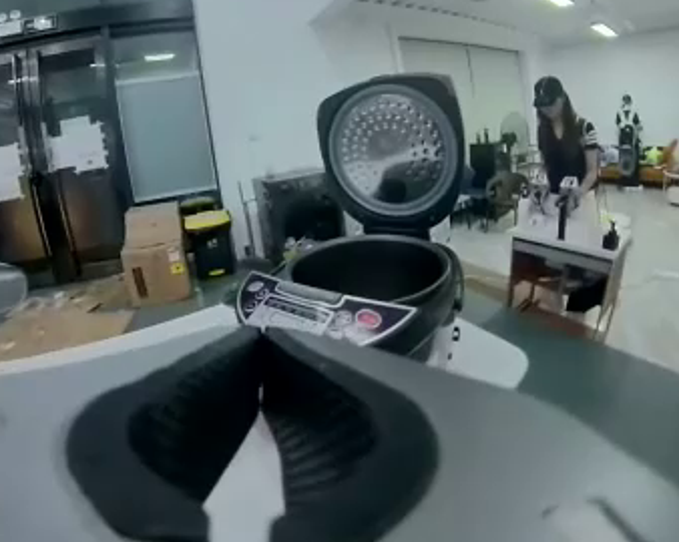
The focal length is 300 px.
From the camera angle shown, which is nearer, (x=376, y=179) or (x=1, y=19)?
(x=376, y=179)

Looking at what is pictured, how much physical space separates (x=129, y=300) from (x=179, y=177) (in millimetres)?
1321

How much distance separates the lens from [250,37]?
2.201 metres

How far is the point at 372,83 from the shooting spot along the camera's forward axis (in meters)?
0.442

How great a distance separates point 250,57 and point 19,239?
3.020 meters

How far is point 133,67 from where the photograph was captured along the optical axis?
1.991 m

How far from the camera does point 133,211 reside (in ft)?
7.357

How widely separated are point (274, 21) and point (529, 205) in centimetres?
274.1

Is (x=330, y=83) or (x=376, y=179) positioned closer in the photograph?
(x=376, y=179)

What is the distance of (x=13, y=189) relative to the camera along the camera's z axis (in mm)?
1763

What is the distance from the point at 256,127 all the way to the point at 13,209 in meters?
2.633

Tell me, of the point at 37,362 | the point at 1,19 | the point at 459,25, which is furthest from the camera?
the point at 459,25

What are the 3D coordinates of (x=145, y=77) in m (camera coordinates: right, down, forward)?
(-1.845, -1.819, 2.095)

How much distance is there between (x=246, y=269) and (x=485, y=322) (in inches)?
77.16

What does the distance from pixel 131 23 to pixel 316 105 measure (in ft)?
6.908

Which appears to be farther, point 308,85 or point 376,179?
point 308,85

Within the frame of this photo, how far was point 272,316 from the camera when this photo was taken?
32.4 cm

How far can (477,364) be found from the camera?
53.2 cm

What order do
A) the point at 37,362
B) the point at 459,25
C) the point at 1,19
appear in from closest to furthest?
the point at 37,362 < the point at 1,19 < the point at 459,25

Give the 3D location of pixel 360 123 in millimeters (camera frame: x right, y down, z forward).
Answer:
(46, -254, 495)

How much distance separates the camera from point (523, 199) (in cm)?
168.0

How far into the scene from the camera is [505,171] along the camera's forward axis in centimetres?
394.9

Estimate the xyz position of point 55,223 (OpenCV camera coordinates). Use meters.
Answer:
(-2.713, -0.281, 2.112)
